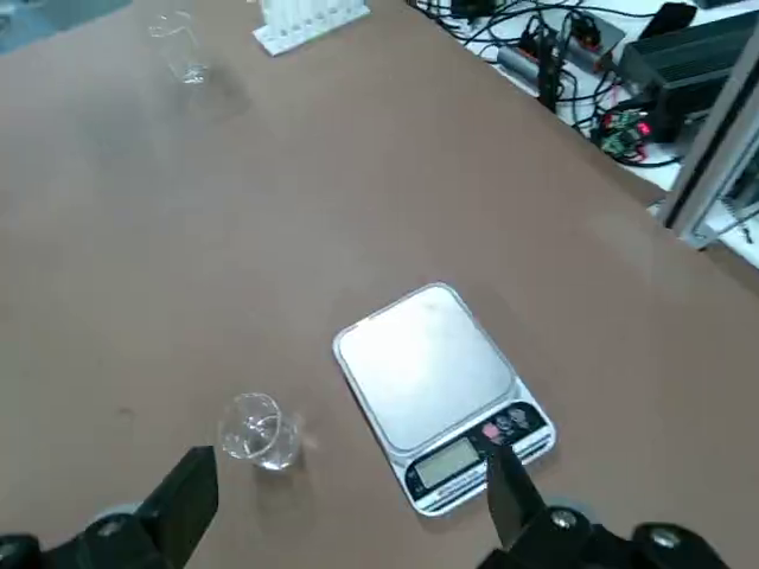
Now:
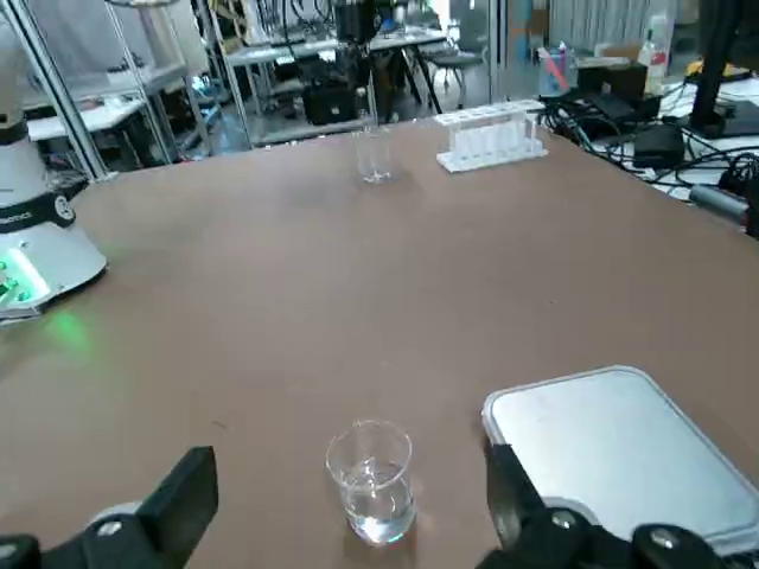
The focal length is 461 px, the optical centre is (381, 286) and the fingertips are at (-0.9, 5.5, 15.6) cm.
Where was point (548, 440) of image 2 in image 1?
[382, 366]
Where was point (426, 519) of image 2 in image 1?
[309, 441]
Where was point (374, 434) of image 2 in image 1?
[248, 404]
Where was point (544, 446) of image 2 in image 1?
[380, 371]
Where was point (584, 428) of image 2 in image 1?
[407, 349]
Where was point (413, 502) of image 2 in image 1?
[297, 431]
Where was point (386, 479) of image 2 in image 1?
[269, 433]
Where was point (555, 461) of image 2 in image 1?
[389, 382]
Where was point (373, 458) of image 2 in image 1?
[252, 418]
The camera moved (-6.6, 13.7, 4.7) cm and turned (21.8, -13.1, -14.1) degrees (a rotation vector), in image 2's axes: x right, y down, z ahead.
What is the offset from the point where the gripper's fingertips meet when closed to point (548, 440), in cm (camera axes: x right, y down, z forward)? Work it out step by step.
Same point in image 1: (382, 366)
Lens distortion: small
Without the rotation = (382, 366) rotated by (-21.8, 13.1, 14.1) degrees = (450, 585)
Shift in y = 585 - 440 = 145 px
Pixels from centre = 585 - 286 = 299 px
Depth = (focal length * move down - pixels from centre * move ahead) / shift = (461 * 13.7 - 299 * 4.7) / 145 = (6315.7 - 1405.3) / 145 = 4910.4 / 145 = 33.9 cm
Right of the camera = (x - centre x) * depth / focal length = (548 - 381) * 33.9 / 461 = 12.3 cm
Down from the camera = (y - centre y) * depth / focal length = (440 - 286) * 33.9 / 461 = 11.3 cm
From the fingertips = (right, down, depth) - fingertips = (12.3, 11.3, 33.9) - (-0.9, 5.5, 15.6) = (13.2, 5.8, 18.3) cm
Between the fingers? no
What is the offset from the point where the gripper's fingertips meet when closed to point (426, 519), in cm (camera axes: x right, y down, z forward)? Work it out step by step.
Same point in image 1: (309, 441)
Lens distortion: small
Without the rotation = (309, 441) rotated by (-21.8, 13.1, 14.1) degrees = (343, 654)
Shift in y = 654 - 519 = 135 px
Pixels from centre = 654 - 286 = 368 px
Depth = (focal length * move down - pixels from centre * move ahead) / shift = (461 * 13.7 - 368 * 4.7) / 135 = (6315.7 - 1729.6) / 135 = 4586.1 / 135 = 34.0 cm
Right of the camera ~ 3.4 cm
Down from the camera ~ 17.4 cm
From the fingertips = (right, down, depth) - fingertips = (3.4, 17.4, 34.0) - (-0.9, 5.5, 15.6) = (4.3, 11.9, 18.4) cm
Between the fingers? no
